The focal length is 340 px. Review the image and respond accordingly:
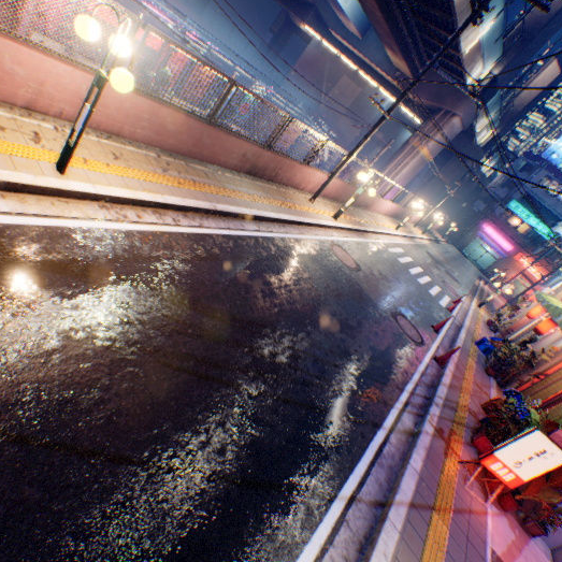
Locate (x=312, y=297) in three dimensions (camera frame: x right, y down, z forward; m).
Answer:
(0.76, 0.37, 8.43)

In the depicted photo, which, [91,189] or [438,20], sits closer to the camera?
[91,189]

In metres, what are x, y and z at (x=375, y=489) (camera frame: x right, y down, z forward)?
(1.41, 3.09, 5.33)

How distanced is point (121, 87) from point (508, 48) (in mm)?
25963

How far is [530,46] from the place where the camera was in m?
20.9

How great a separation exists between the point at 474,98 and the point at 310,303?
28.3 ft

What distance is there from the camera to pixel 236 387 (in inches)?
194

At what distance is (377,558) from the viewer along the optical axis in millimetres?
4273

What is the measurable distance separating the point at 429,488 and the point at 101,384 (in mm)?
5373

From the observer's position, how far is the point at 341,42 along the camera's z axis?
88.7ft

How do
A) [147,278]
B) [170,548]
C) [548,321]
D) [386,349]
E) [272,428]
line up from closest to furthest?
[170,548], [272,428], [147,278], [386,349], [548,321]

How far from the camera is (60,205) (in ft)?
16.5

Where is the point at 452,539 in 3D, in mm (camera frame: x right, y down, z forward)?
(2576, 3856, 5387)

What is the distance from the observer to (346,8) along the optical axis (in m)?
21.9

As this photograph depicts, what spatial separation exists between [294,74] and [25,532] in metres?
45.3

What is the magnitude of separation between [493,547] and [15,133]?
33.1 feet

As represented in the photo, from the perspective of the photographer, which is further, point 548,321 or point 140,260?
point 548,321

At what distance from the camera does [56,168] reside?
5218mm

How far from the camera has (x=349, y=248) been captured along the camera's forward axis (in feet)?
44.6

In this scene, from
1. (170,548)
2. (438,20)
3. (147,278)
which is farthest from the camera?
(438,20)

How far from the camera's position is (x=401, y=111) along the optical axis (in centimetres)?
3700

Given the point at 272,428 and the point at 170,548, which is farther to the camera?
the point at 272,428

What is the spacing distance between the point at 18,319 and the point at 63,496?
5.89 ft
